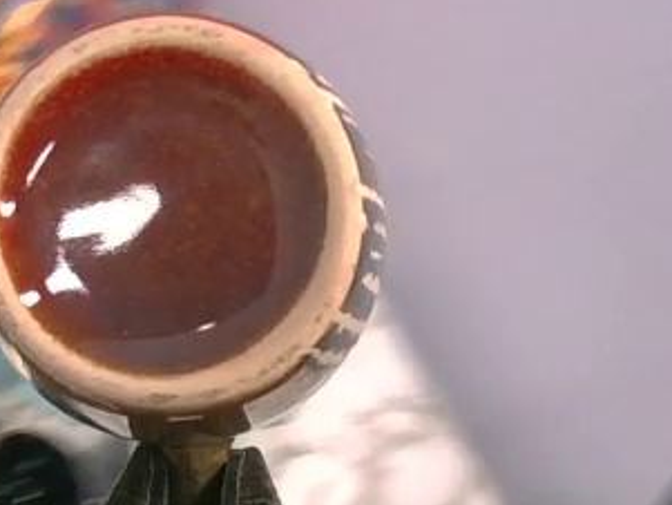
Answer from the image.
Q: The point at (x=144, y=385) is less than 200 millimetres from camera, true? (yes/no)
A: yes
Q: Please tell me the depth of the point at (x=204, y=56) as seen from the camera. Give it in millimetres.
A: approximately 117 millimetres
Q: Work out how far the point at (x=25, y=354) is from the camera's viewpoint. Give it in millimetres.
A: approximately 105 millimetres
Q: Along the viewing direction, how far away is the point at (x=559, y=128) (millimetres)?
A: approximately 661 millimetres
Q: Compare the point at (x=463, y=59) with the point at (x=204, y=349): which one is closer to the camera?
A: the point at (x=204, y=349)
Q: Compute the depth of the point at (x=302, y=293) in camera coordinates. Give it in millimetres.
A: approximately 111 millimetres
